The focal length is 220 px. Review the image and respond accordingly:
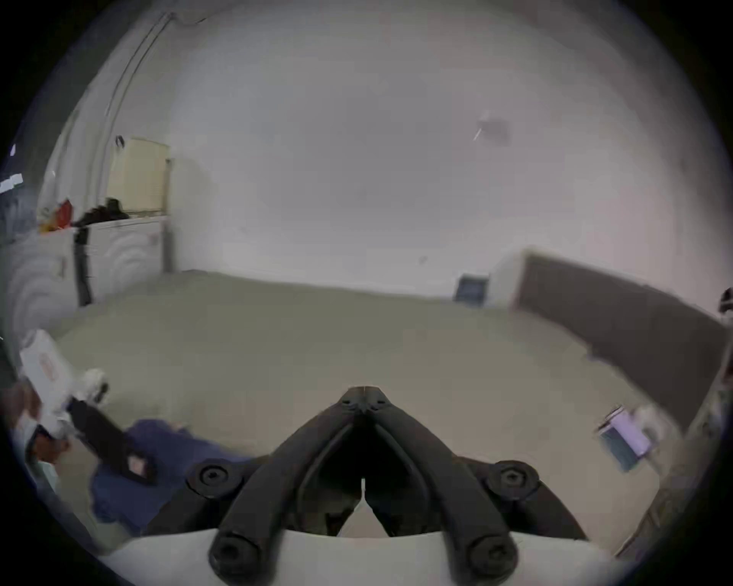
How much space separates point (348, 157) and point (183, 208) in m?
0.636

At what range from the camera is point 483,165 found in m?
0.447

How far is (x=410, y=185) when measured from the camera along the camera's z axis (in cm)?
49.7

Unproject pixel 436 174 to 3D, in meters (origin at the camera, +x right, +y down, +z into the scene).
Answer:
(0.177, -0.300, 0.476)

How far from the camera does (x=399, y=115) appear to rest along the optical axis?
1.380ft

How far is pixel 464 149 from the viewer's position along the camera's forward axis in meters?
0.437

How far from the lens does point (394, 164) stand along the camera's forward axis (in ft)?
1.569

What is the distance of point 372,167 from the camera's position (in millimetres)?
487

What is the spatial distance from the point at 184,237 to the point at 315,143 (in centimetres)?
60.2

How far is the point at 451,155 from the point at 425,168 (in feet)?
0.255

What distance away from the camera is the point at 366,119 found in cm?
43.2

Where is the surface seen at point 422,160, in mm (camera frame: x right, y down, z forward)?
(139, -332, 466)

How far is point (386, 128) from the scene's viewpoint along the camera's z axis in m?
0.439

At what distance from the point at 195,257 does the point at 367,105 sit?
2.501 ft

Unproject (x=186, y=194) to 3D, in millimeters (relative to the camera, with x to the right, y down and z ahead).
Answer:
(-650, -356, 546)

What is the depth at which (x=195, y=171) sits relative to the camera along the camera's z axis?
510 mm
